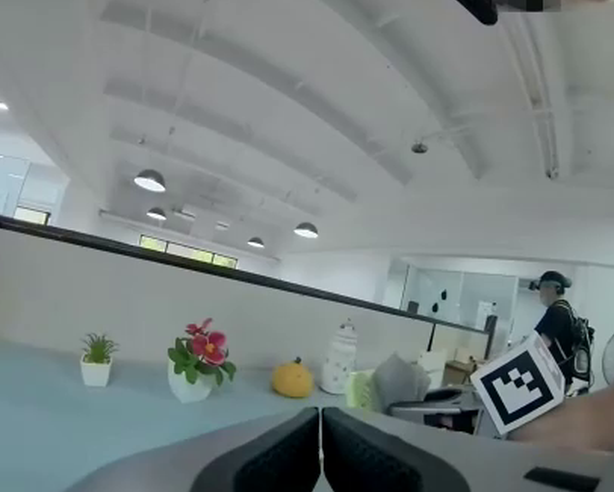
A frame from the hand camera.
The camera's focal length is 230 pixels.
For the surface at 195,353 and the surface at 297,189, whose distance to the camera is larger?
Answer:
The surface at 297,189 sits farther back.
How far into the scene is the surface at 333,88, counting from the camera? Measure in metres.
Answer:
The surface at 333,88 sits about 2.88 metres away.
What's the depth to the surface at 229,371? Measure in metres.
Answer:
0.35 metres or so.
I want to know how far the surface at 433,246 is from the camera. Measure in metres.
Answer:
Roughly 3.77 metres from the viewpoint.
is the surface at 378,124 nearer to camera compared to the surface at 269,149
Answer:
Yes.
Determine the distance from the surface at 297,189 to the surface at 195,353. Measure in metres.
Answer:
My estimate is 5.35 metres.
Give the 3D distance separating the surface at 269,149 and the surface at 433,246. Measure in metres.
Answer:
Somewhere around 3.43 metres.
